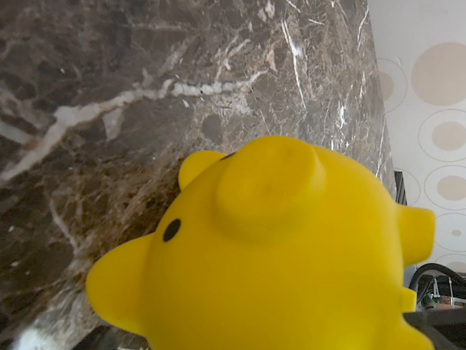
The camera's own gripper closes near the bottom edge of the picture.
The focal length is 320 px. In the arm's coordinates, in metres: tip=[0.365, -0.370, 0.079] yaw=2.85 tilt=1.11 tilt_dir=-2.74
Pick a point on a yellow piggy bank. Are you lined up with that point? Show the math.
Yellow piggy bank: at (262, 294)
Spot straight below the gripper: (263, 342)
Offset right in the picture ~ -0.016 m
Offset up in the picture ~ 0.018 m
Picture right, in the arm's axes = (cos(yaw), sin(yaw)) = (cos(2.85), sin(2.85)) = (-0.958, 0.287)
Picture up, in the arm's axes = (-sin(yaw), cos(yaw)) = (-0.287, -0.958)
Move = offset right * picture right + offset up * picture up = -0.016 * (-0.958, 0.287) + 0.018 * (-0.287, -0.958) = (0.010, -0.022) m
New position = tip + move = (0.365, -0.370) + (0.010, -0.022) = (0.375, -0.392) m
Distance to move = sqrt(0.010**2 + (-0.022)**2) = 0.024 m
Lined up (within 0.02 m)? 0.024 >= 0.02, so no
